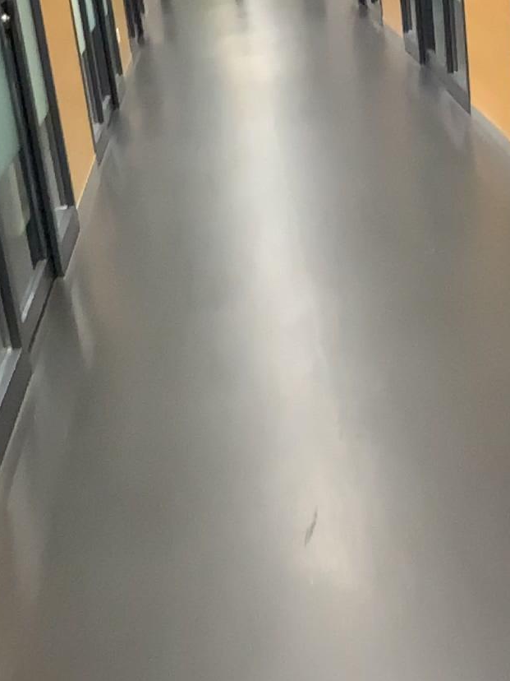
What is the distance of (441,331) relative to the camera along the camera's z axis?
3784mm

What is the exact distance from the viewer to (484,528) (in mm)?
2733

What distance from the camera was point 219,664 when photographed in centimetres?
240

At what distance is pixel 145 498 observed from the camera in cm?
304

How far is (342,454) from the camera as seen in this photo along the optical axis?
313cm

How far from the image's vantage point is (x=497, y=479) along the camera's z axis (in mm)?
2929

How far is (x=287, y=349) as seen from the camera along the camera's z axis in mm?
3782

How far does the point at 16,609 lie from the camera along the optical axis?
8.65ft

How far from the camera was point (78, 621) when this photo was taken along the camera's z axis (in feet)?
8.46
